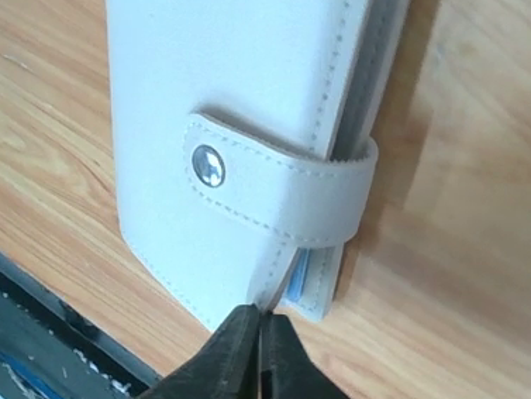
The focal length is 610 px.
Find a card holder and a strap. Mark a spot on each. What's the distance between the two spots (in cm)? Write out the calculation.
Card holder: pixel (258, 0), depth ≈ 11.8 cm
Strap: pixel (283, 191), depth ≈ 12.9 cm
Offset in the image plane ≈ 3.7 cm
Depth offset = 12.9 − 11.8 = 1.1 cm
Straight-line distance = √(offset in the image plane² + depth offset²) = √(3.7² + 1.1²) = 3.9 cm
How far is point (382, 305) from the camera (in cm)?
16.5
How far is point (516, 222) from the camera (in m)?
0.130
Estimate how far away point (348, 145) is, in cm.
12.9
